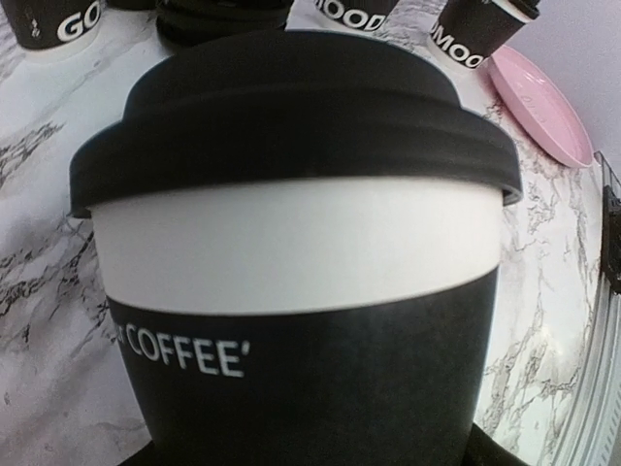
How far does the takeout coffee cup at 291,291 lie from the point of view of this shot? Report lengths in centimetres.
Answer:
4.0 cm
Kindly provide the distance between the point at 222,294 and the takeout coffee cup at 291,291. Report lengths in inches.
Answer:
0.4 in
